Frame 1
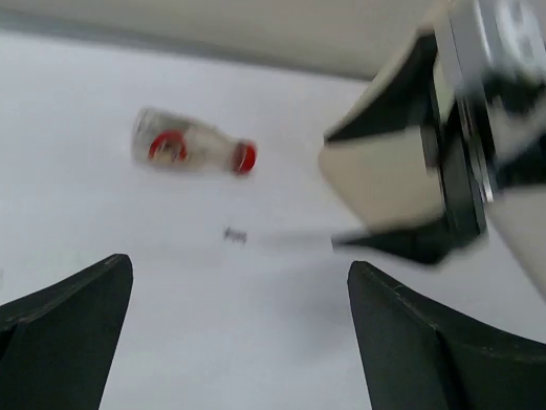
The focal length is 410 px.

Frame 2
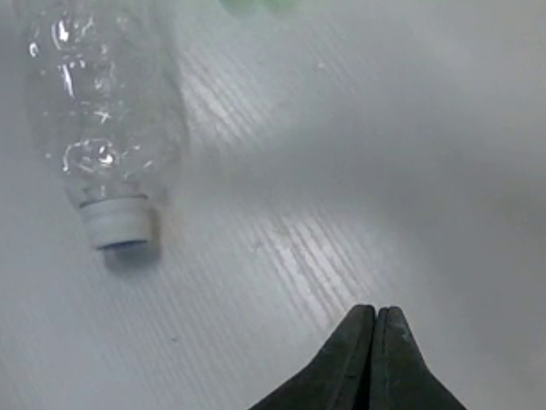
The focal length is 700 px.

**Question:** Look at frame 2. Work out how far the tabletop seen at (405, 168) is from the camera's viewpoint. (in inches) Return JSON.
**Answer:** {"answer_in": 15}

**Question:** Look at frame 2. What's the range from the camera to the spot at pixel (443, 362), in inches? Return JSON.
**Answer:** {"answer_in": 13}

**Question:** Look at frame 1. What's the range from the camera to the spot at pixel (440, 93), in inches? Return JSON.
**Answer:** {"answer_in": 12}

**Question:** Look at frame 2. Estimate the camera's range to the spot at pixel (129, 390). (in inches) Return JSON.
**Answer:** {"answer_in": 14}

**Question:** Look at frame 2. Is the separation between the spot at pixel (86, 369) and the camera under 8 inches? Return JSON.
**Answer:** {"answer": false}

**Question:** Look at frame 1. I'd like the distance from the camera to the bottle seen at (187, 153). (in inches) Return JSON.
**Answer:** {"answer_in": 18}

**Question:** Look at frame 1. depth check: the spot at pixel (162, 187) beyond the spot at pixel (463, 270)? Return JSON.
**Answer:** {"answer": false}

